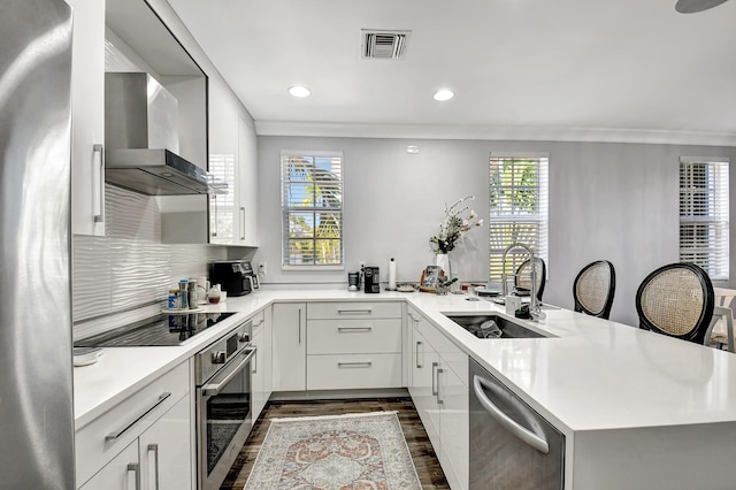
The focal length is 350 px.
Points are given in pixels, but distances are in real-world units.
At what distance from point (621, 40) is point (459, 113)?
1.30 meters

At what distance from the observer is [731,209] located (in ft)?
12.7

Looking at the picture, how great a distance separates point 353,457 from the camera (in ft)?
6.86

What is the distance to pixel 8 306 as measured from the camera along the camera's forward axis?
475 millimetres

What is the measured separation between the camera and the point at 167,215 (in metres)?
2.21

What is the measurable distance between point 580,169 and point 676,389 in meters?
3.28

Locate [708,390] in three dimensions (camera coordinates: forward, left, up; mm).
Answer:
(928, -899, -384)

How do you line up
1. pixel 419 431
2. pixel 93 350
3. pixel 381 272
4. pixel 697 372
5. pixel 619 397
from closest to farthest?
1. pixel 619 397
2. pixel 697 372
3. pixel 93 350
4. pixel 419 431
5. pixel 381 272

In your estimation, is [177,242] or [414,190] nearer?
[177,242]

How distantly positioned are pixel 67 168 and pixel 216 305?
6.88ft

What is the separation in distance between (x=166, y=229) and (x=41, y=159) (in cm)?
185

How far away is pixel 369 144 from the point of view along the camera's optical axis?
3.53 m

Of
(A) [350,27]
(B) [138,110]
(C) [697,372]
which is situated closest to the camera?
(C) [697,372]

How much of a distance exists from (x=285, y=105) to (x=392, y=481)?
2.78 meters

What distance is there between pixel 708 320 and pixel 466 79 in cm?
194

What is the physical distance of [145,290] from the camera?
6.68 feet

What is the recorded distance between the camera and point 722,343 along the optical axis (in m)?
2.99

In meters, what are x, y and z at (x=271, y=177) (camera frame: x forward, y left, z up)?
(3.46, 0.94, 0.66)

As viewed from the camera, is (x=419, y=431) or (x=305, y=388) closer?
(x=419, y=431)

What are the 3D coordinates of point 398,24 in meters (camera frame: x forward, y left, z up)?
(1.87, -0.16, 1.17)

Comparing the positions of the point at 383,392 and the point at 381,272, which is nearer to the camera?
the point at 383,392

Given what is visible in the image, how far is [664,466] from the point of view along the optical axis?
2.51ft

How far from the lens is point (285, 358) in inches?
112
